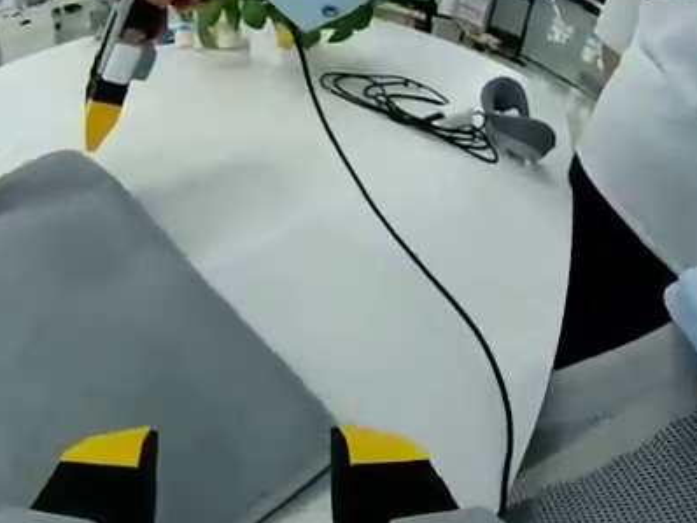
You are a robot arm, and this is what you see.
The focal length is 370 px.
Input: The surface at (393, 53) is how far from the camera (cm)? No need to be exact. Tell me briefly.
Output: Estimated at 89 cm.
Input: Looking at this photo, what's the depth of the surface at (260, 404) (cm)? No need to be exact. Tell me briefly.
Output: I'd estimate 19 cm.
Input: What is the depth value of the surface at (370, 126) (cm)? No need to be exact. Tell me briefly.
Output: Roughly 48 cm from the viewpoint.
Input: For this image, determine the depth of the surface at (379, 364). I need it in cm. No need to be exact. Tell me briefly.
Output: About 23 cm.
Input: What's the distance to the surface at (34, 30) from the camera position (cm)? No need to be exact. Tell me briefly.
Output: The surface at (34, 30) sits about 138 cm away.
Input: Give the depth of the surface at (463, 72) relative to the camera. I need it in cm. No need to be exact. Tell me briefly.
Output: Depth: 93 cm.
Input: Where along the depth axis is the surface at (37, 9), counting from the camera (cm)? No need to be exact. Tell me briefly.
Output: 133 cm from the camera.
